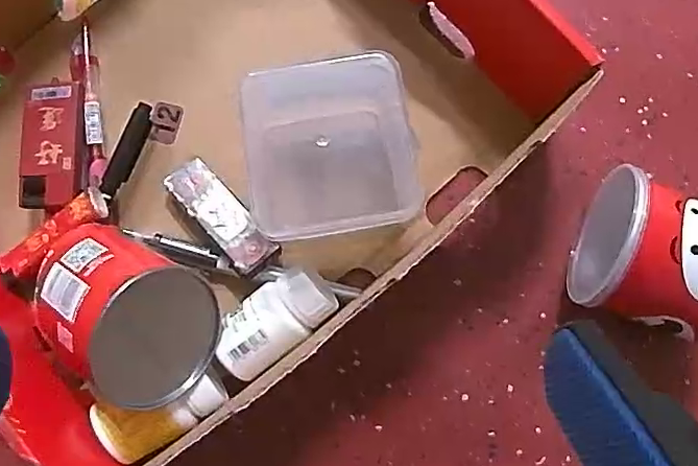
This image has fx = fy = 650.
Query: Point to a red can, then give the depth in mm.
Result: x=123, y=312, 239 mm
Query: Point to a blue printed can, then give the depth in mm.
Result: Not in this picture
